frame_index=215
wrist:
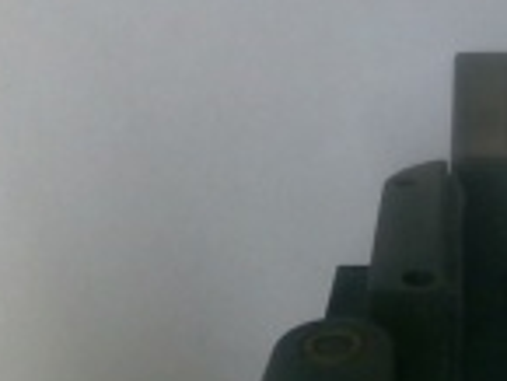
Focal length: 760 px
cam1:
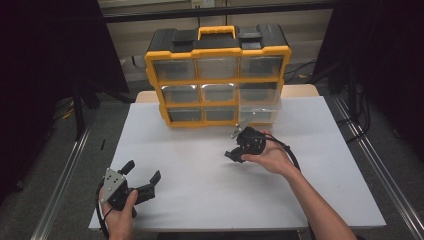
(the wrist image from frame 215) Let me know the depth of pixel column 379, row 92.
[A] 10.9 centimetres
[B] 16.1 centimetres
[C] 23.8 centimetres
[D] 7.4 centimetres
B
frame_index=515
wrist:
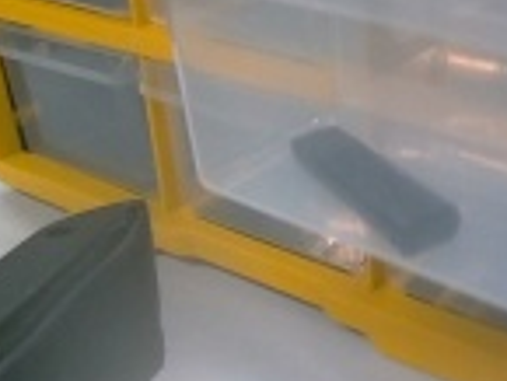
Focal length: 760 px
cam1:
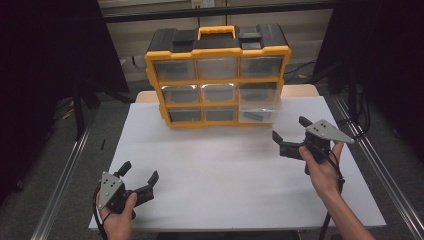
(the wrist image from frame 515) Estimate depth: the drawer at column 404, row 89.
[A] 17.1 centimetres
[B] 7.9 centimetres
A
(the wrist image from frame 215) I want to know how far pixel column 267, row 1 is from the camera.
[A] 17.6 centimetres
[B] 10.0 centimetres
A
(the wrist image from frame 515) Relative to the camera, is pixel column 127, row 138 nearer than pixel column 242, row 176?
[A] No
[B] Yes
A
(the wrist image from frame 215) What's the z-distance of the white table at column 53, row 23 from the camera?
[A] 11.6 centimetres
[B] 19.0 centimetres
B
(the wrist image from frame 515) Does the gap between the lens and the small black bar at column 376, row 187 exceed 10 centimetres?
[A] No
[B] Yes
B
